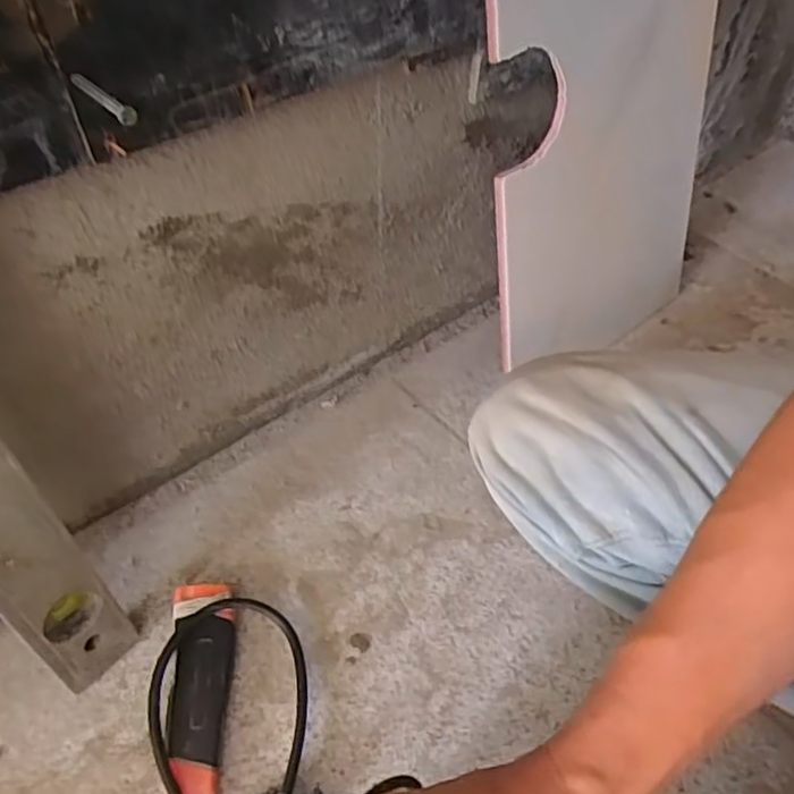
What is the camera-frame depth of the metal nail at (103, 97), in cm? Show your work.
Opposite edges: (73, 73), (135, 124)
Real size across the line of sight ≈ 3.4 cm
Apparent size = √((135 - 73)² + (124 - 73)²) = 80 px
Focal length ≈ 690 px
Distance = focal length × real size / apparent size = 690 × 3.4 / 80 = 29.3 cm
